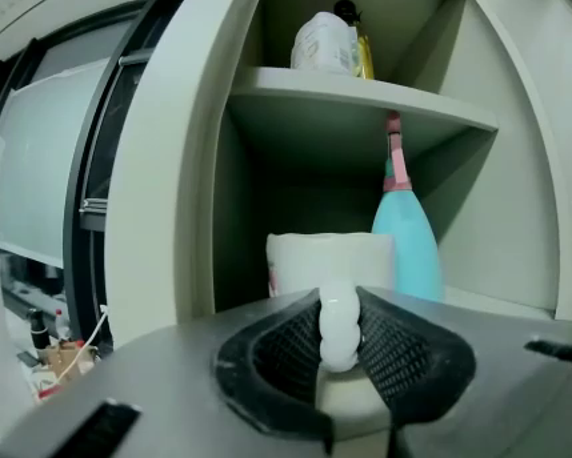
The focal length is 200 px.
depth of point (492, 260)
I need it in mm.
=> 158 mm from the camera.
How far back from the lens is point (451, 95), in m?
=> 0.181 m from the camera.
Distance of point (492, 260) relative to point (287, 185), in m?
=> ~0.410 m
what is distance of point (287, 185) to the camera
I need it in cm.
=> 46.6 cm.
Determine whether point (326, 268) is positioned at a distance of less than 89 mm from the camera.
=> No.
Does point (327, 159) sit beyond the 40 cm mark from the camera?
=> No.
